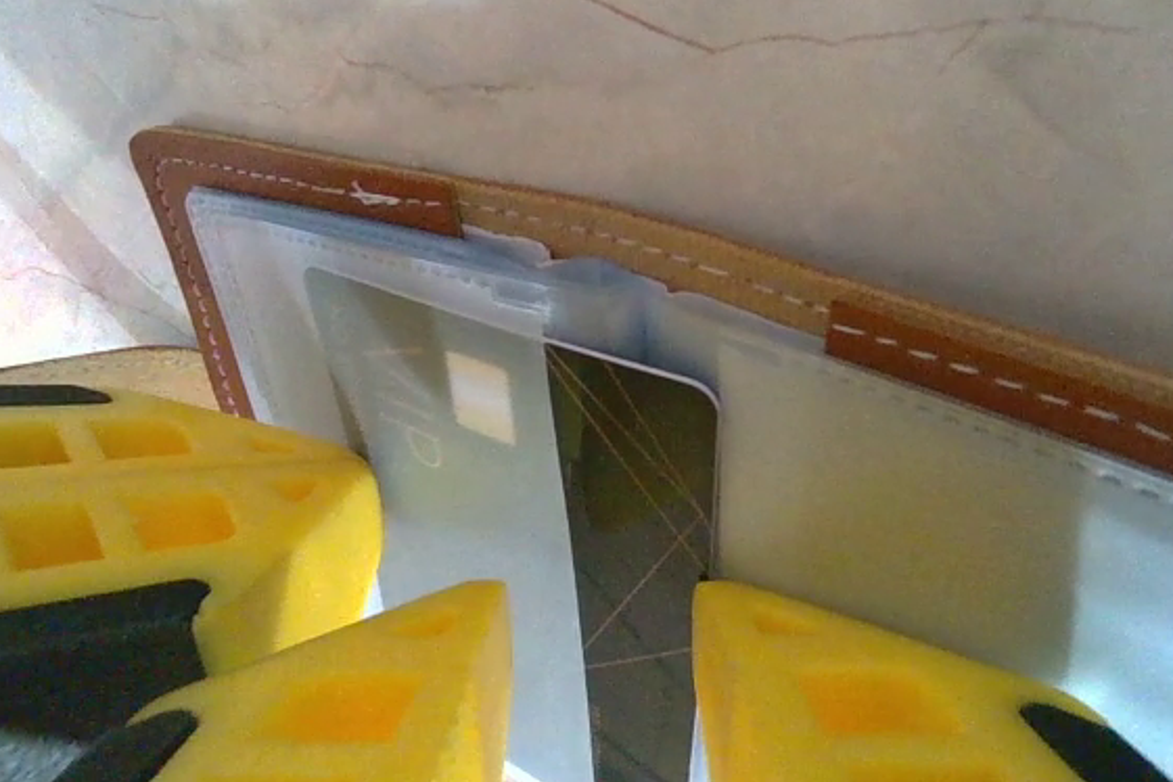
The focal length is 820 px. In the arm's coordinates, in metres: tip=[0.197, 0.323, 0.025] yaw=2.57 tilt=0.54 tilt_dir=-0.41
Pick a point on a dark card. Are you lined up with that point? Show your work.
Dark card: at (640, 519)
Going straight down, the gripper lands at: (619, 595)
Offset right in the picture ~ 0.002 m
Offset up in the picture ~ 0.013 m
Picture right, in the arm's axes = (cos(yaw), sin(yaw)) = (cos(2.57), sin(2.57)) = (-0.841, 0.541)
Picture up, in the arm's axes = (-sin(yaw), cos(yaw)) = (-0.541, -0.841)
Move = offset right * picture right + offset up * picture up = 0.002 * (-0.841, 0.541) + 0.013 * (-0.541, -0.841) = (-0.009, -0.010) m
New position = tip + move = (0.197, 0.323) + (-0.009, -0.010) = (0.188, 0.313) m
Distance to move = sqrt((-0.009)**2 + (-0.010)**2) = 0.013 m
Lined up (within 0.02 m)? 0.013 < 0.02, so yes
